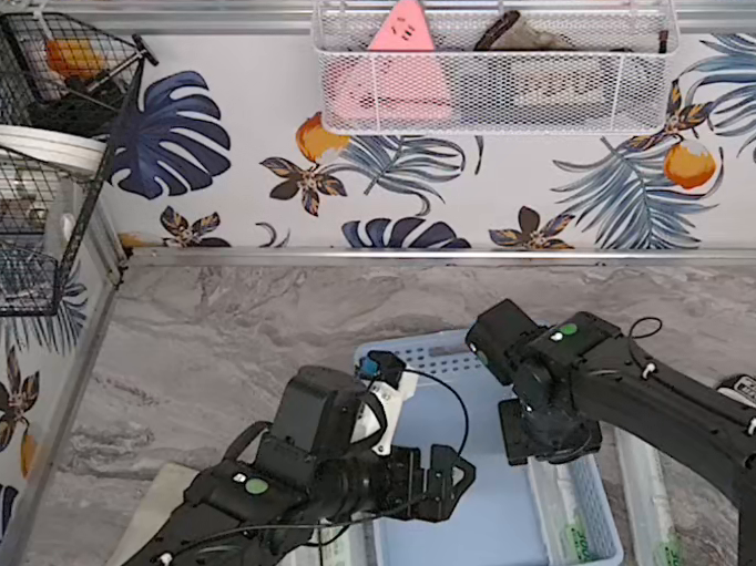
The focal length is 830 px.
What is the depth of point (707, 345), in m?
1.15
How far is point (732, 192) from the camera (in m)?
1.20
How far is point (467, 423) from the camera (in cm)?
66.1
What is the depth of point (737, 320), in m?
1.17
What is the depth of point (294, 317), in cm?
117.2
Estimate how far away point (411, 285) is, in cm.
120.6
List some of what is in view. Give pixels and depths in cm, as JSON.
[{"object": "white container in wire basket", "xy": [54, 184], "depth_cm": 81.8}]
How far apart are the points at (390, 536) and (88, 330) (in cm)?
58.7
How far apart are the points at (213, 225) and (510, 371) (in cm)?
67.1
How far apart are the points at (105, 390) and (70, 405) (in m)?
0.07
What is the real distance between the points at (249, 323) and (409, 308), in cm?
22.6
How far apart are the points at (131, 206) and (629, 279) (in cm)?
73.7
